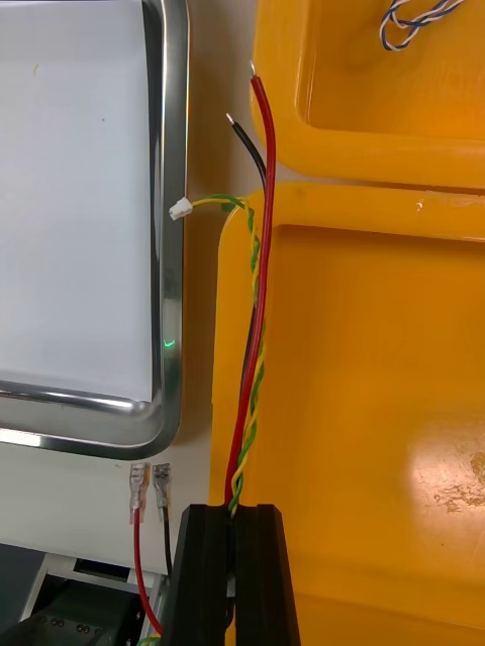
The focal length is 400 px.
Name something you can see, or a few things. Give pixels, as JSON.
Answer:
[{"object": "white plug", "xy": [182, 211]}]

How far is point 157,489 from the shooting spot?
0.282 meters

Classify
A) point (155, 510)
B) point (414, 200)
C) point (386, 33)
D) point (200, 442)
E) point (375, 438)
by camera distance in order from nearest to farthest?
point (414, 200), point (386, 33), point (375, 438), point (200, 442), point (155, 510)

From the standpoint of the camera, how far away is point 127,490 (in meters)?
0.288

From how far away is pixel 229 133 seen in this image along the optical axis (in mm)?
200

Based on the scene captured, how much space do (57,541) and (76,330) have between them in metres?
0.190

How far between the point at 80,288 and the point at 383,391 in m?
0.187

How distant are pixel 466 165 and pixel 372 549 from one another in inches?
9.83

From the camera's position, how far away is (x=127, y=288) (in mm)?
232

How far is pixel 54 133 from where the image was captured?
0.683 ft

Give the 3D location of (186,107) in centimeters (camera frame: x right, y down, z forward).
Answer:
(-2.1, -9.6, 17.7)

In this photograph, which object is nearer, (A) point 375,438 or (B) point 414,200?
(B) point 414,200

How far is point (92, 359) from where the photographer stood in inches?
9.92

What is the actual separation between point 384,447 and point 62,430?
0.651 feet

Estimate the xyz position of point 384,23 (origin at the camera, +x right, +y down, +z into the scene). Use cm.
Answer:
(6.3, -12.5, 16.5)

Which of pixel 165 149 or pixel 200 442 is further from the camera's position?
pixel 200 442

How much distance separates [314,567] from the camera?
0.280 m

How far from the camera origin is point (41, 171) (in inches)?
8.50
